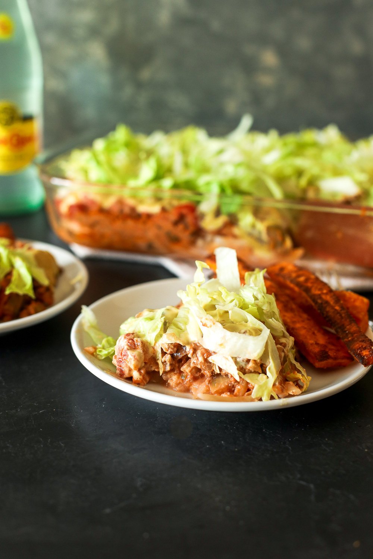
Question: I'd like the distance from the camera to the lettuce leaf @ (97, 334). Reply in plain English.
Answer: Somewhere near 553 millimeters.

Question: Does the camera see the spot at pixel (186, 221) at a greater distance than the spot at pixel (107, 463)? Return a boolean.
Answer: True

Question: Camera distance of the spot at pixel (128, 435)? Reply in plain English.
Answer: Looks like 505 millimeters.

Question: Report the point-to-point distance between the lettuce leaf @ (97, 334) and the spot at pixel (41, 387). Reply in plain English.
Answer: Approximately 50 millimeters.

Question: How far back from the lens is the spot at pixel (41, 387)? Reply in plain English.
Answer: Roughly 558 millimeters from the viewpoint.

